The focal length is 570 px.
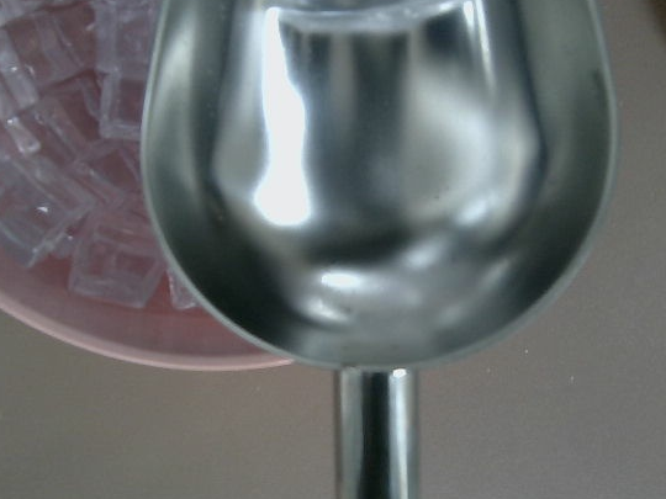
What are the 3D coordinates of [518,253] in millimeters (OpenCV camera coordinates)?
(42, 1, 129)

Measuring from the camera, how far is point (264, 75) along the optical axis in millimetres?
134

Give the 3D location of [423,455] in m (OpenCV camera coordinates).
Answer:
(0.038, 0.087, 0.240)

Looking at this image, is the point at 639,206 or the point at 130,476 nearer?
the point at 130,476

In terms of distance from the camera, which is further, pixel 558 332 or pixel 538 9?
pixel 558 332

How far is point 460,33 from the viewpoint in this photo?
0.13 meters

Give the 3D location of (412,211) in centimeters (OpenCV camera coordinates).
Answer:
(1.8, -0.9, 12.9)

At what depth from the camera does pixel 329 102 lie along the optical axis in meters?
0.13

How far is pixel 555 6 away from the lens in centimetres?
12.8

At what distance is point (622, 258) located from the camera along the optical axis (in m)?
0.26

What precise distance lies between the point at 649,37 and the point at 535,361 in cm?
15.9

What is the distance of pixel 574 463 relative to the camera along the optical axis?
246 mm

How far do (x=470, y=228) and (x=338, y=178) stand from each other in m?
0.03

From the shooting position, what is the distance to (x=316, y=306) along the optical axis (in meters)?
0.12

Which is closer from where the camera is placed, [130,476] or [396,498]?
[396,498]

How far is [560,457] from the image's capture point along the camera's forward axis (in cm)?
24.6

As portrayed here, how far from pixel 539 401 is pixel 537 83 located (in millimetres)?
163

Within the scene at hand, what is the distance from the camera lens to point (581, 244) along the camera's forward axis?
12.6 centimetres

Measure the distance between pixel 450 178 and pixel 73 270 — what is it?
0.373ft

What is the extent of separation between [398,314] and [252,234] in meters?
0.04

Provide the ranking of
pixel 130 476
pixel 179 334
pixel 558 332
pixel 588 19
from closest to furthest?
1. pixel 179 334
2. pixel 588 19
3. pixel 130 476
4. pixel 558 332

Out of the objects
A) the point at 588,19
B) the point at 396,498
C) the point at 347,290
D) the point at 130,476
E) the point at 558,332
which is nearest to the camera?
the point at 396,498

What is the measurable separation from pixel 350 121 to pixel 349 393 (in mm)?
62
